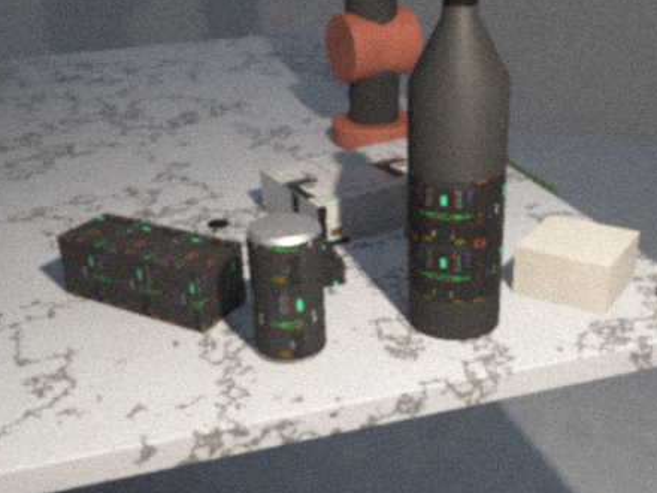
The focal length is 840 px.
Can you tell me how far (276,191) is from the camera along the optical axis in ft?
3.420

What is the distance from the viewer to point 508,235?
992 mm

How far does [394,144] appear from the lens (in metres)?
1.145

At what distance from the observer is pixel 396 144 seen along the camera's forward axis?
3.755 feet

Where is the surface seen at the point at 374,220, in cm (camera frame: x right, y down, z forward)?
(5.4, -3.1, 99.9)

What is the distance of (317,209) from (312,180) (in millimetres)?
84

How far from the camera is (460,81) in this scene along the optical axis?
0.685m

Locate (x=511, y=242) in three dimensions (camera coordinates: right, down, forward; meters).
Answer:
(0.210, -0.004, 0.973)

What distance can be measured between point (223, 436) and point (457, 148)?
0.304m

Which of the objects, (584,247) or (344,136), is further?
(344,136)

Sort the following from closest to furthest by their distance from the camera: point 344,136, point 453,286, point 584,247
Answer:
1. point 453,286
2. point 584,247
3. point 344,136

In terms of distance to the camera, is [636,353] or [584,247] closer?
[636,353]

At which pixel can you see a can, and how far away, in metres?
(287, 286), 0.719 metres

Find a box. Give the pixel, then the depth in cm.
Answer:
(575,263), 80.9 cm

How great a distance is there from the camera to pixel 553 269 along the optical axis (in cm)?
82.5

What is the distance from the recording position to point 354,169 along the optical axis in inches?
41.61

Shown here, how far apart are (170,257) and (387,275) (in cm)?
23.7

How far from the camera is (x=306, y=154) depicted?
51.24 inches

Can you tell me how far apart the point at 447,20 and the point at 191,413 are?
1.261ft
